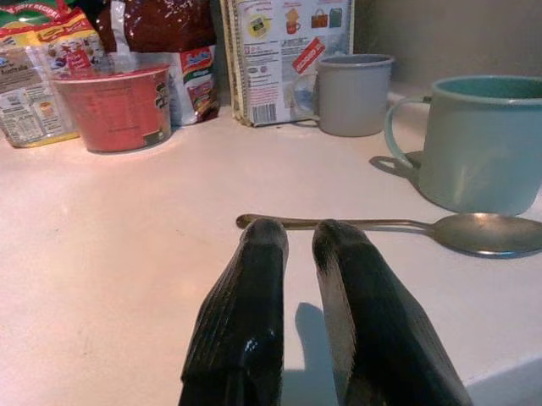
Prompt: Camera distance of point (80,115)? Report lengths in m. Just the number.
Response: 0.378

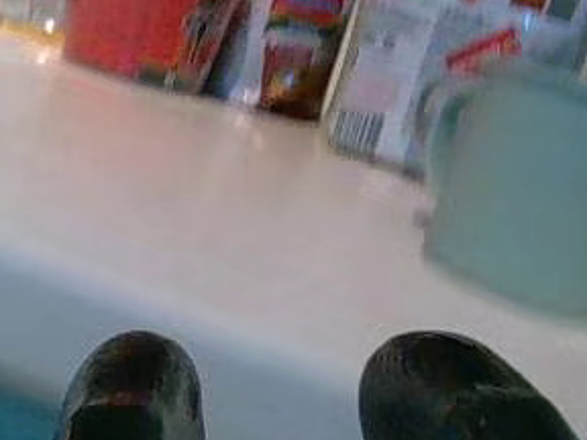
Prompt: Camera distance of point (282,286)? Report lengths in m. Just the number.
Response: 0.235

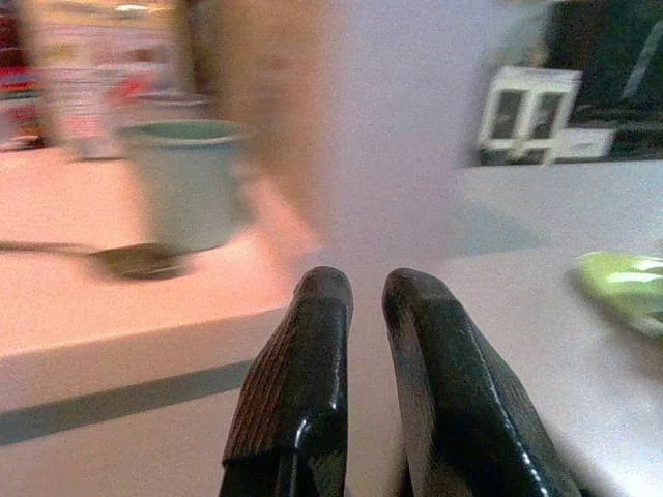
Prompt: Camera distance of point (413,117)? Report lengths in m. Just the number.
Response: 0.237

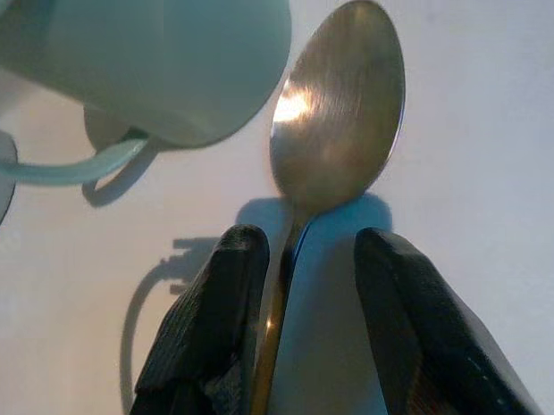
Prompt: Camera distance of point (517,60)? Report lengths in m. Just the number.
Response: 0.099

